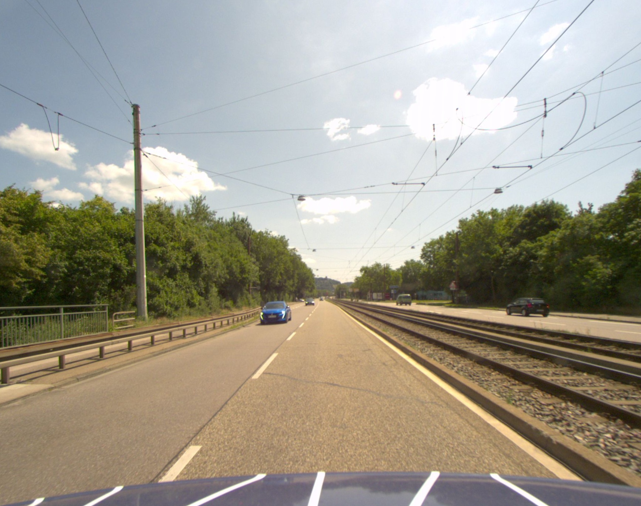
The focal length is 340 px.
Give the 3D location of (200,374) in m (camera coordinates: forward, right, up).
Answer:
(7.31, -2.73, -2.76)

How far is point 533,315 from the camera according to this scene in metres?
23.5

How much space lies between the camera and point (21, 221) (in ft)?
48.6

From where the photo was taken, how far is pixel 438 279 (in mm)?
65818

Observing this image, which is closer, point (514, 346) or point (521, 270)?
point (514, 346)

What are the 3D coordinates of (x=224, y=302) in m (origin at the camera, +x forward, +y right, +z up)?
(36.55, -10.57, -5.51)

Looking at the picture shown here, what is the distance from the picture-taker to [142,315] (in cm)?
1862

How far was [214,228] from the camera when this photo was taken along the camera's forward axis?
47892 mm

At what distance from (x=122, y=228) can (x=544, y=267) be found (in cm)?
4041

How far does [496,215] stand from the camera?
5037 centimetres

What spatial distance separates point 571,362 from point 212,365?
8.39 m

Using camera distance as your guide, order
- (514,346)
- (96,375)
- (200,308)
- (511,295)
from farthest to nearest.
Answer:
(511,295), (200,308), (514,346), (96,375)

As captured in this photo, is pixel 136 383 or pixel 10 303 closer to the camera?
pixel 136 383

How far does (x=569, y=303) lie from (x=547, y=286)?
6.49 m

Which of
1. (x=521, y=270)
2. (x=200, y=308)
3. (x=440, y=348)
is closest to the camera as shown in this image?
(x=440, y=348)

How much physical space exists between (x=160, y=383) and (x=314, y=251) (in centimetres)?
4055

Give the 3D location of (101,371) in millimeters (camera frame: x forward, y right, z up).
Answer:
(7682, -5216, -2824)

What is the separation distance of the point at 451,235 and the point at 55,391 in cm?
6428

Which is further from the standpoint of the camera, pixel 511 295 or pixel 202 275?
pixel 511 295

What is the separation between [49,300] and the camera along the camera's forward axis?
1536cm

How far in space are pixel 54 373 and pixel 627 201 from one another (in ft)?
123

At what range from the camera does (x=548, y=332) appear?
15325 millimetres

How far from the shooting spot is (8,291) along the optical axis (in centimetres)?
1219
